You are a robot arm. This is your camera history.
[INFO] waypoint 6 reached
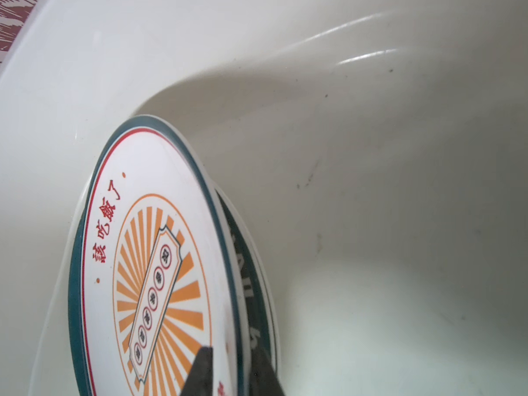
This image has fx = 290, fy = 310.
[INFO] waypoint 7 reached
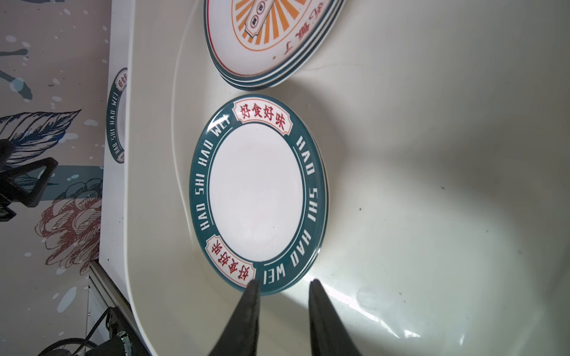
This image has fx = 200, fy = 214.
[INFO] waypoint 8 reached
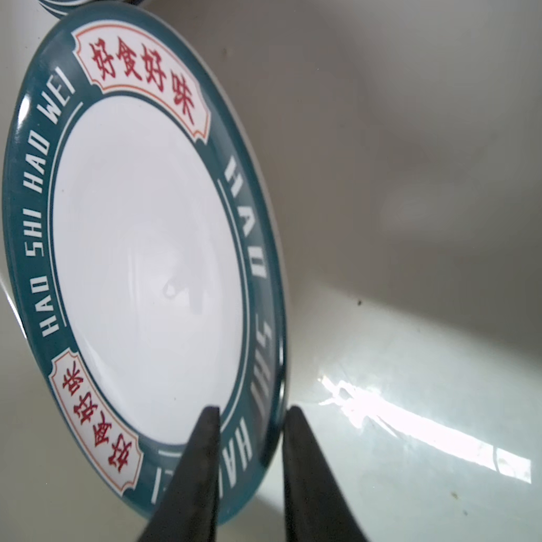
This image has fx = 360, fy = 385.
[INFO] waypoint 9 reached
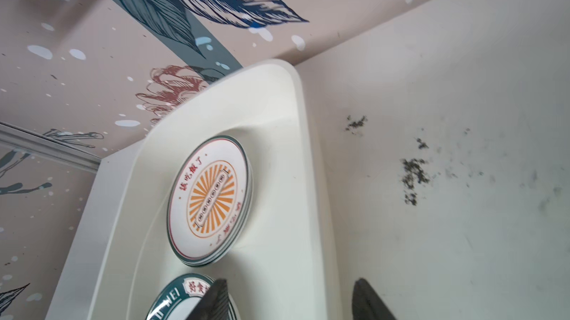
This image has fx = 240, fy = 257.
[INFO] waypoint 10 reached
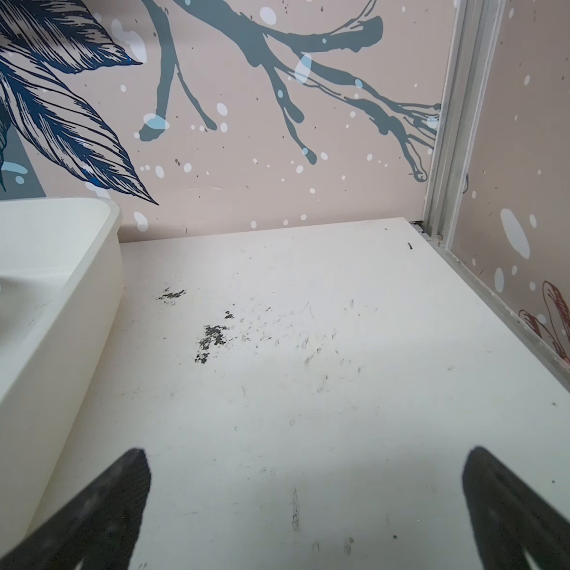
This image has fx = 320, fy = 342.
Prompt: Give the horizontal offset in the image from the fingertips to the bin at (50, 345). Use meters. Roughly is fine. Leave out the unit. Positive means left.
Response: 0.14

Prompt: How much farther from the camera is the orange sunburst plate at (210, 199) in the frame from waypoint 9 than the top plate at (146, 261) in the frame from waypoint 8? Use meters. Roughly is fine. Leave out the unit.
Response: 0.22

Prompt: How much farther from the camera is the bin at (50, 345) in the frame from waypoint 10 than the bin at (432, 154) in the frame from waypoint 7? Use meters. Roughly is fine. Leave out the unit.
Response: 0.05

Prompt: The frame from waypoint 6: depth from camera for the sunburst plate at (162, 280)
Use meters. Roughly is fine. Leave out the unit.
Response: 0.15

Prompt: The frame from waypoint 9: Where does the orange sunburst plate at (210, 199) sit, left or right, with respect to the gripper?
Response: left

